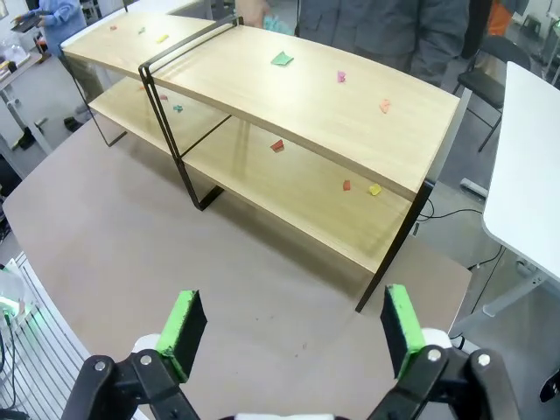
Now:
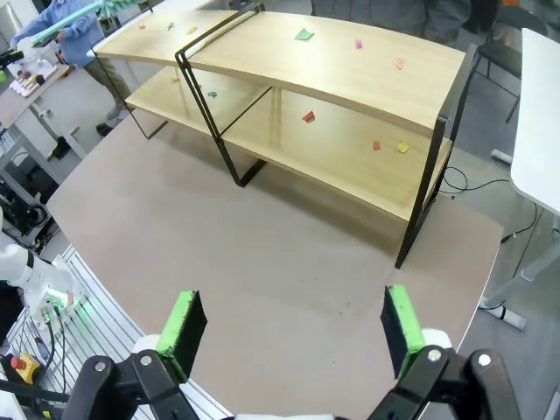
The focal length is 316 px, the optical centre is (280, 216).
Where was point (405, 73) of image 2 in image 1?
[390, 119]
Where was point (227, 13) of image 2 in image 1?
[203, 23]
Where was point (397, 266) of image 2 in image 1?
[358, 309]
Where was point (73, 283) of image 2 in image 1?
[25, 292]
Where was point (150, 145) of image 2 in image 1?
[110, 153]
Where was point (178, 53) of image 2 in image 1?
[143, 66]
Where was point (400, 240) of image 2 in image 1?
[363, 284]
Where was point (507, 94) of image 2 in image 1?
[481, 123]
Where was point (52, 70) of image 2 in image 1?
[25, 58]
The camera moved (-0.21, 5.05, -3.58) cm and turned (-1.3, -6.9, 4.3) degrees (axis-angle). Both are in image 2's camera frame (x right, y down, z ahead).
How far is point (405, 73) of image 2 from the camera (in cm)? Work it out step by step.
In image 1: (390, 119)
Lens distortion: too large to triangulate
Estimated depth ≈ 34.0 cm
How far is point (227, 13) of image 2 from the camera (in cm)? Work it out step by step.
In image 1: (203, 23)
Lens distortion: too large to triangulate
Estimated depth ≈ 54.7 cm
